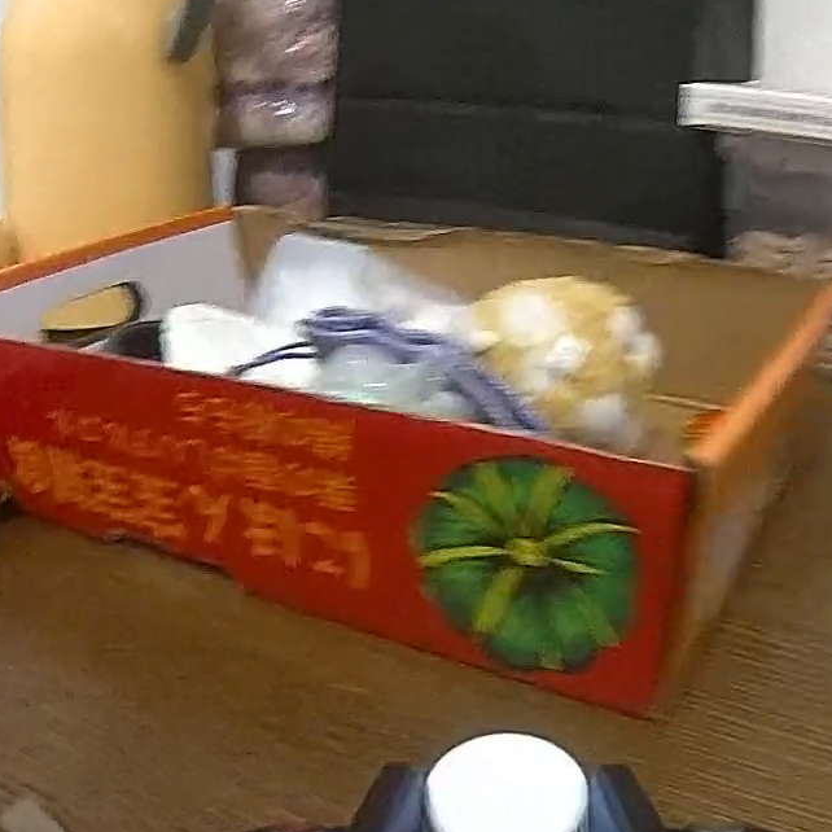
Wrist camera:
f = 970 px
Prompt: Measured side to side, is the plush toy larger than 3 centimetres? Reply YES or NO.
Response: YES

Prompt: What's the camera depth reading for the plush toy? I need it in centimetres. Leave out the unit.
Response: 28.8

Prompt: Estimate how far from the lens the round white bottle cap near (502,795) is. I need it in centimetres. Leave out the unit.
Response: 14.5

